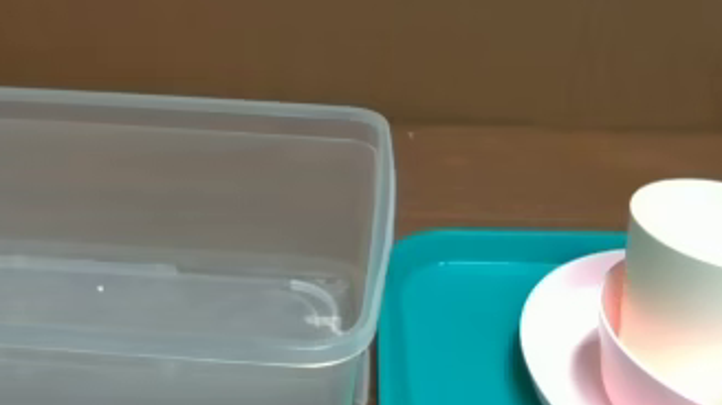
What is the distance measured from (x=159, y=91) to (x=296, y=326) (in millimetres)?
319

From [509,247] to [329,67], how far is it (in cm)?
24.1

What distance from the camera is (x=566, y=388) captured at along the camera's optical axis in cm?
32.6

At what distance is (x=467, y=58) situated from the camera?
23.17 inches

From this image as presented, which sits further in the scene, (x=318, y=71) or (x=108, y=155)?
(x=318, y=71)

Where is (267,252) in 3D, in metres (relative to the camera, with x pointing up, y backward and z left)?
(-0.028, -0.404, 0.053)

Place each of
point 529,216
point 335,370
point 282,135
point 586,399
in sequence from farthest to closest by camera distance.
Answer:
point 529,216 → point 282,135 → point 586,399 → point 335,370

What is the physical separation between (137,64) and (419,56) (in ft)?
0.772

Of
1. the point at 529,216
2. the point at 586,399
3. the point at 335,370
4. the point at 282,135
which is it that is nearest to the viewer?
the point at 335,370

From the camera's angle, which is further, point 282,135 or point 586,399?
point 282,135

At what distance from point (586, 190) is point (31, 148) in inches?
14.61

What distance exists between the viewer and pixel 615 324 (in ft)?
1.057

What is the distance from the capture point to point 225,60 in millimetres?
595

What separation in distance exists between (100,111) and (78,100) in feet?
0.041

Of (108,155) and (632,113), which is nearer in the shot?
(108,155)

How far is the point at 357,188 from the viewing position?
0.371 m

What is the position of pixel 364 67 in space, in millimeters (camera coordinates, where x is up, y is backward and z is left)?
(112, -594, -3)

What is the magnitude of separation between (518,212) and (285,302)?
188 millimetres

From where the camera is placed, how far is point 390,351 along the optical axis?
1.154ft

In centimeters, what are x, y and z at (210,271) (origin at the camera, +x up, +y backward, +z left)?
(-4.0, -40.7, 8.6)

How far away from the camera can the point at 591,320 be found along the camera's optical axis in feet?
1.220

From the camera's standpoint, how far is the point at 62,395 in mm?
230

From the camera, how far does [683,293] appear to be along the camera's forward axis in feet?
0.919
